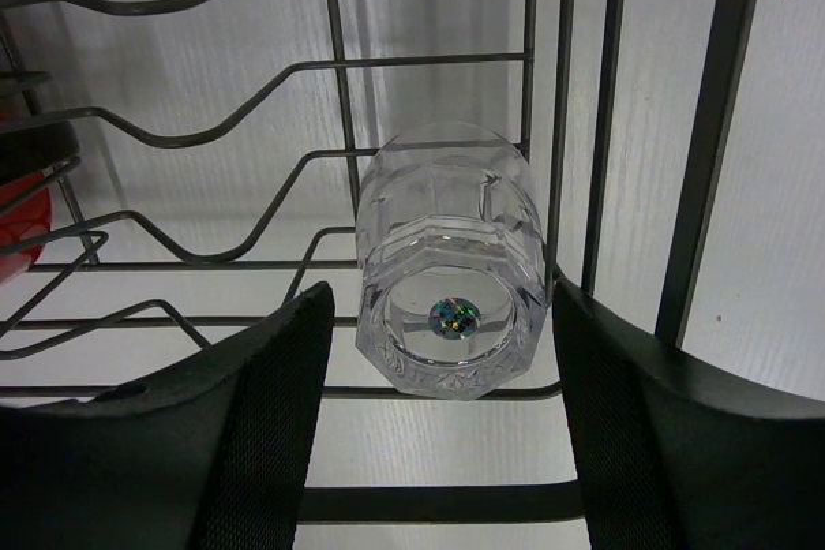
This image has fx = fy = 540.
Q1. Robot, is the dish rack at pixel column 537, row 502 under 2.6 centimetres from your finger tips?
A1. no

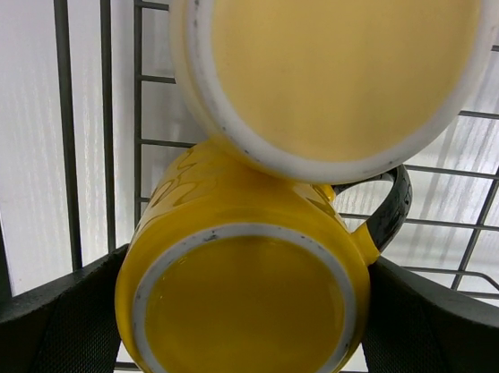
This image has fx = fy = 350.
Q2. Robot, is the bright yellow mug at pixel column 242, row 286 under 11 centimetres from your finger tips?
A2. yes

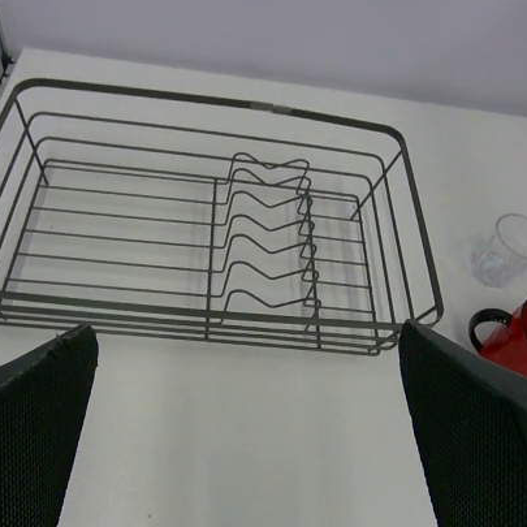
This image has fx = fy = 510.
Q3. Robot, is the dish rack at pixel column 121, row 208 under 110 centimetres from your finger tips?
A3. yes

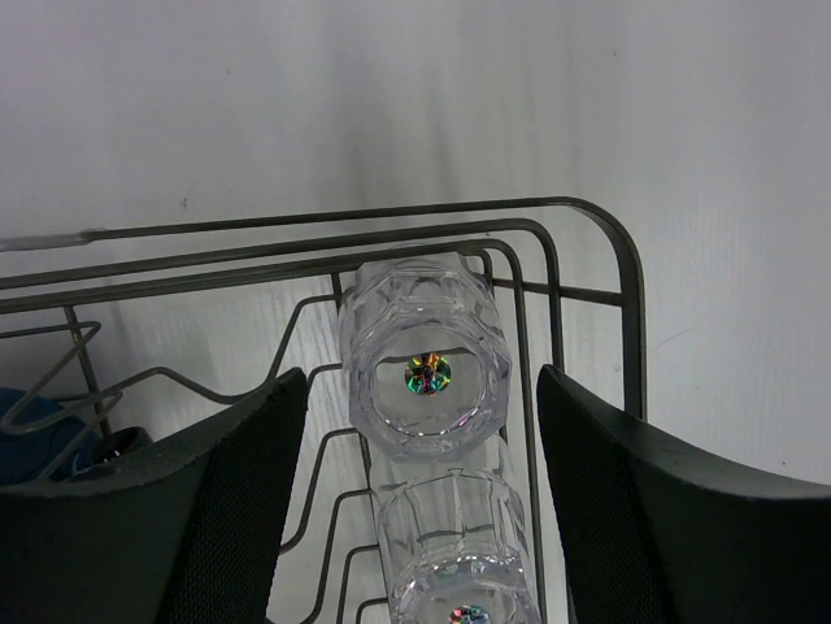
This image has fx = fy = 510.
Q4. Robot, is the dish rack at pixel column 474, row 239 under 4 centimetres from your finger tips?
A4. no

